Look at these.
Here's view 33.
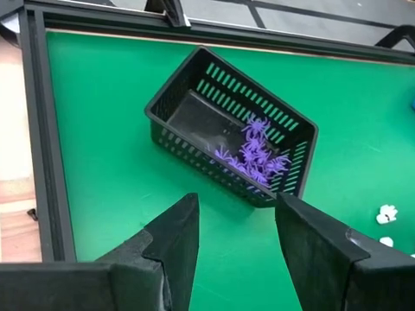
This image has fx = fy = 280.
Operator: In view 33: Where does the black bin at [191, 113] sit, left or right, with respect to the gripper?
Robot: left
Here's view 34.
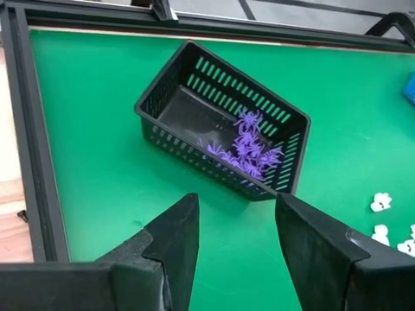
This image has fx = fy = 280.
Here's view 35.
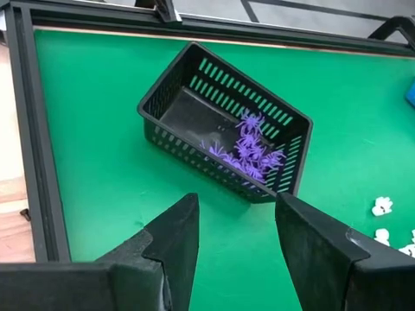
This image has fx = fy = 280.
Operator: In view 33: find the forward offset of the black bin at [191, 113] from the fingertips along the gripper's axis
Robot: 20.4 centimeters
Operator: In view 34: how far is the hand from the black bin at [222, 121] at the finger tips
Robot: 21.2 centimeters
